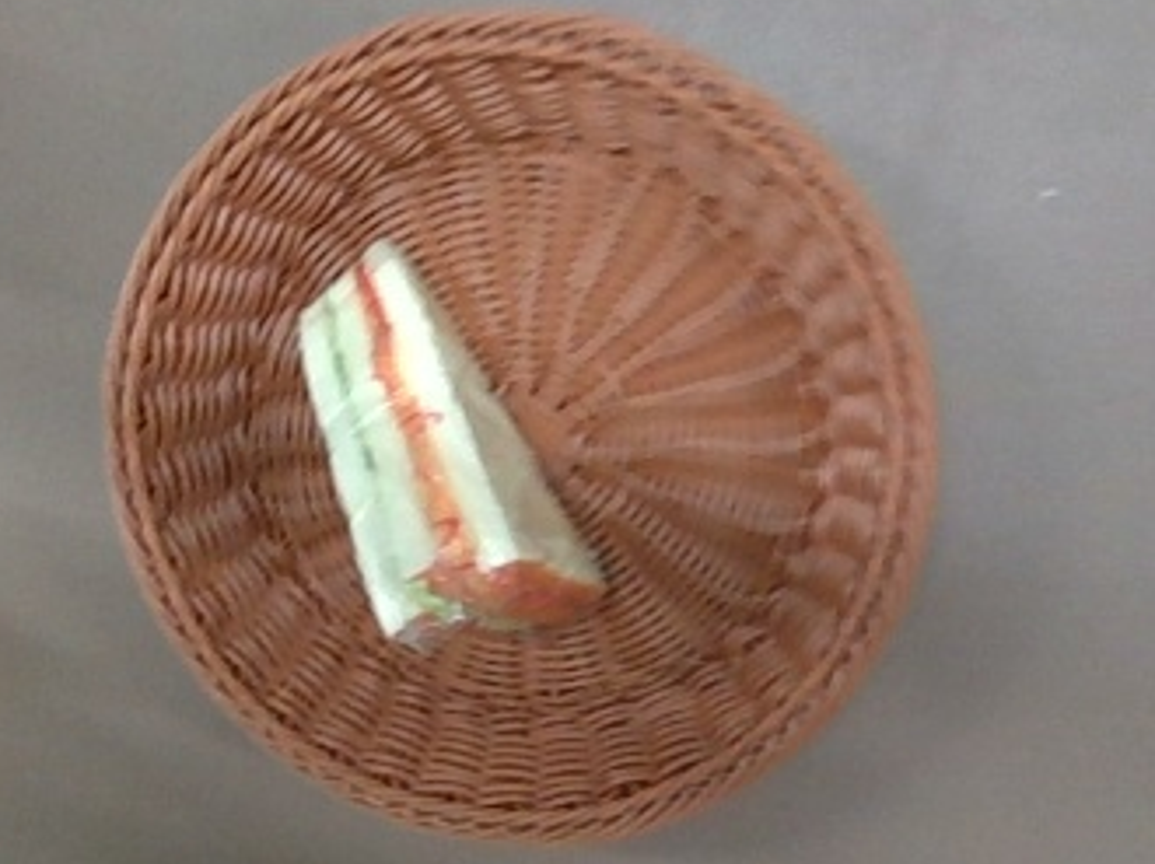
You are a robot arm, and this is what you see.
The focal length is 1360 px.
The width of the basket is 29 cm.
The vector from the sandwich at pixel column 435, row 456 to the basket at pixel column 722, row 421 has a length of 12 cm.
